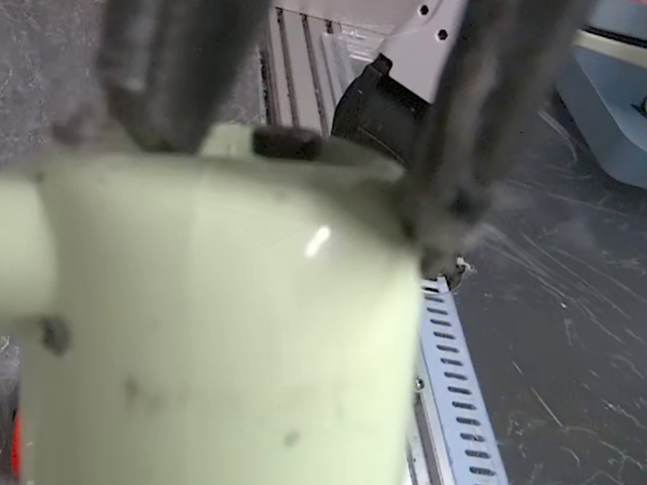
does the point at (607, 248) sit further than 53 cm away from the lens
=> Yes.
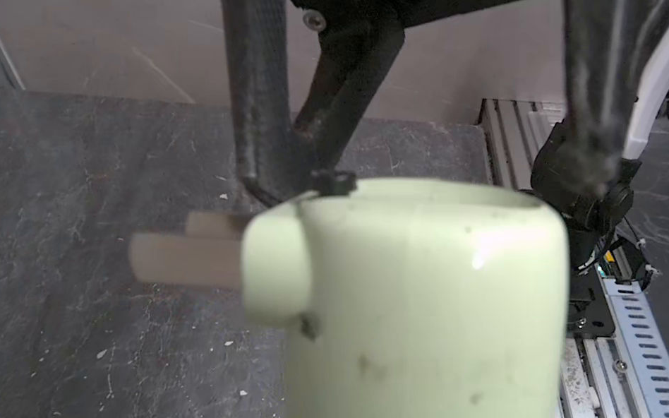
does the point at (526, 414) sit further than 10 cm away from the lens
=> No.
